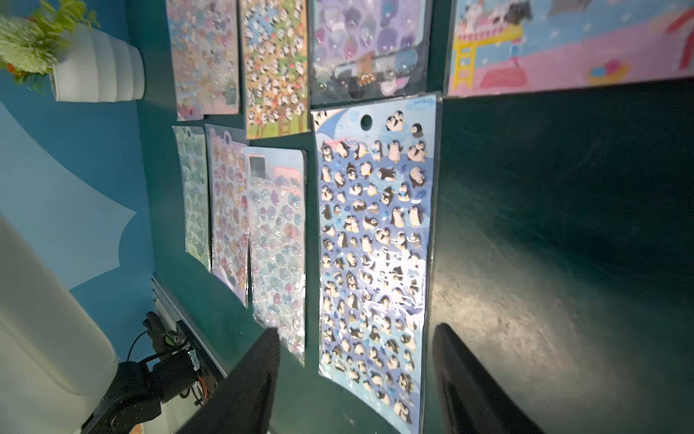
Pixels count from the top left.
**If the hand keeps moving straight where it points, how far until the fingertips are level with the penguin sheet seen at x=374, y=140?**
Along the gripper's pointing direction, the penguin sheet seen at x=374, y=140 lies ahead of the fingertips by 10.2 centimeters.

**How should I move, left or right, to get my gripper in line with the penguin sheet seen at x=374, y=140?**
To center on the penguin sheet seen at x=374, y=140, the arm must translate right.

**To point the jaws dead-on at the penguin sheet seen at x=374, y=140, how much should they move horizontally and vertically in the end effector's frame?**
The alignment correction needed for the penguin sheet seen at x=374, y=140 in the gripper's own frame is 1.3 centimeters right and 5.2 centimeters up.

